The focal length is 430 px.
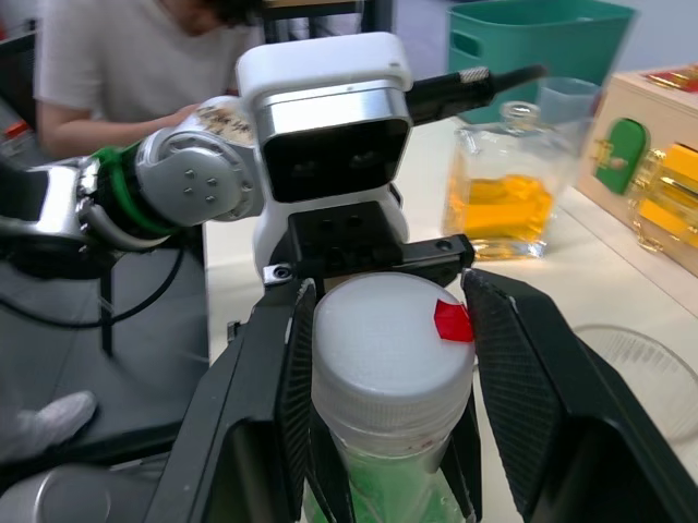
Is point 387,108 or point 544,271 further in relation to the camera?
point 544,271

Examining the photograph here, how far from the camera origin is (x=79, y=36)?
0.78 m

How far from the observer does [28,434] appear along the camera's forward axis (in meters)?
0.91

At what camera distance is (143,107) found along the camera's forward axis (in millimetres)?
872

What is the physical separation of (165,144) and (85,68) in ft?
2.55

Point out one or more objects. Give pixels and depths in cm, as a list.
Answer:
- person [120,64]: 83.2 cm
- white cap [382,343]: 9.7 cm

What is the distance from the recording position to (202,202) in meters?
0.23

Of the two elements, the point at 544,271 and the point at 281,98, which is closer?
the point at 281,98

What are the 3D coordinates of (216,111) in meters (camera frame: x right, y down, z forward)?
(-0.072, -0.079, 0.231)

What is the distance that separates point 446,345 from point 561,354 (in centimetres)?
3.2

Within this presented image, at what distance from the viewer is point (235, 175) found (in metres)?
0.23

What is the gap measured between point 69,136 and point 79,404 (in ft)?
2.12

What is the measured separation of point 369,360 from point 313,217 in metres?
0.07

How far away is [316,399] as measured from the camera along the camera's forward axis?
0.10m

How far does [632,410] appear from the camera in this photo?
0.191 feet

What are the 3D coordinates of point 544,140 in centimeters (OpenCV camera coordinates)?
(16.2, -9.7, 35.3)

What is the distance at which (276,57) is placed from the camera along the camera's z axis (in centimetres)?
11.0

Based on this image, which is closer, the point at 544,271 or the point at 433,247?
the point at 433,247
